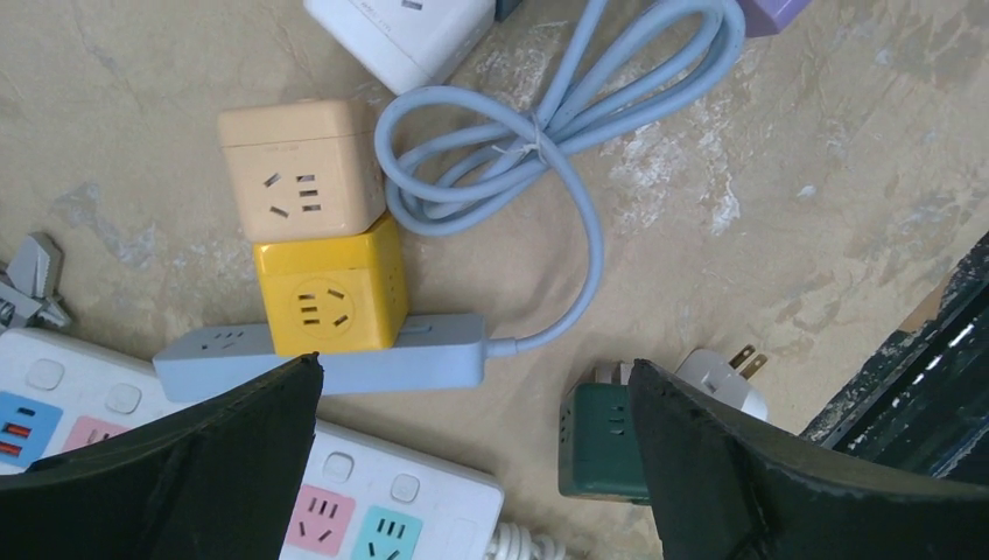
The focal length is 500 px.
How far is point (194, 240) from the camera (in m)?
0.29
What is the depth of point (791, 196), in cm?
28.6
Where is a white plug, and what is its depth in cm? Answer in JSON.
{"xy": [409, 37], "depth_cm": 19.5}
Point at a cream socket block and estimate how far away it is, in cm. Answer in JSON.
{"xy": [307, 180], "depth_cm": 21.1}
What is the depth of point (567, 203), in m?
0.28
